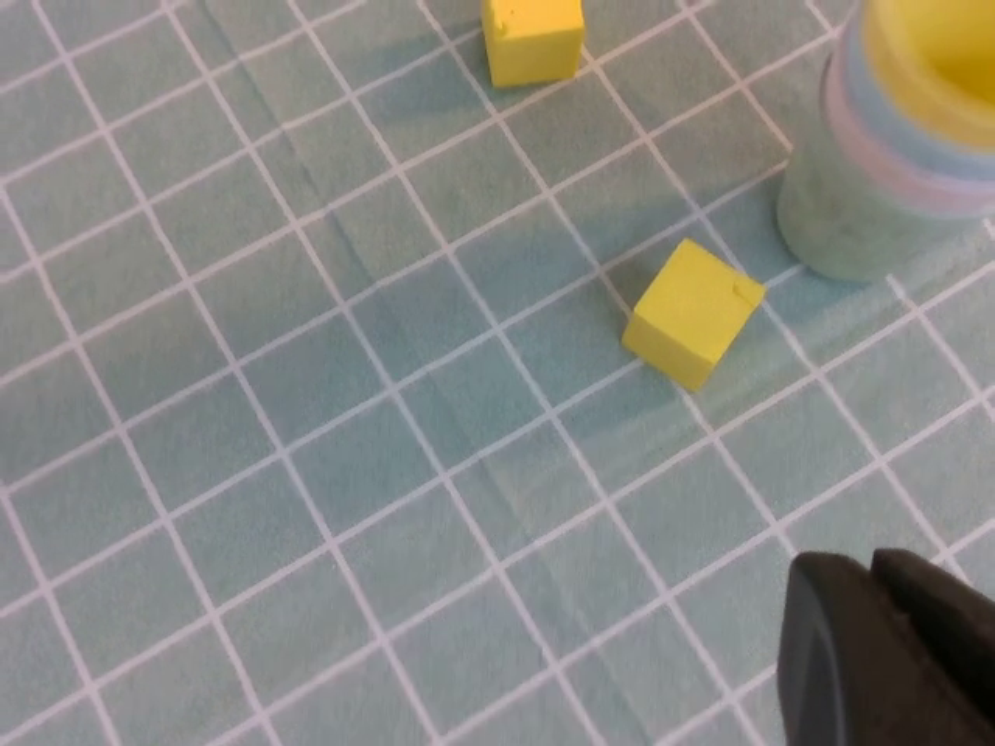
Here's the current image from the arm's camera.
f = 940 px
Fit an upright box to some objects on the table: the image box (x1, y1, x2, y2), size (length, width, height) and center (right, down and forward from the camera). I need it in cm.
yellow cube: [622, 239, 765, 392]; [3.9, 3.5, 3.6]; [7.0, -1.8, 35.2] cm

